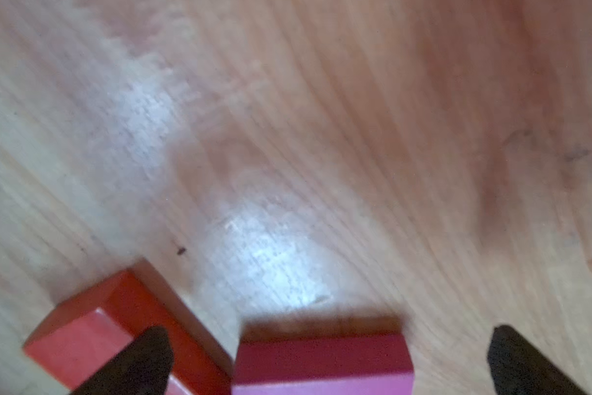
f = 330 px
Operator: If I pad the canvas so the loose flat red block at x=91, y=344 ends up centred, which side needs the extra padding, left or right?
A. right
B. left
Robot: B
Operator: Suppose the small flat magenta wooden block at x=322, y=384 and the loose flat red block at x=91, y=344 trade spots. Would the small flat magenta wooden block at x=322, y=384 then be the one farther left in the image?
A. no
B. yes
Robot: B
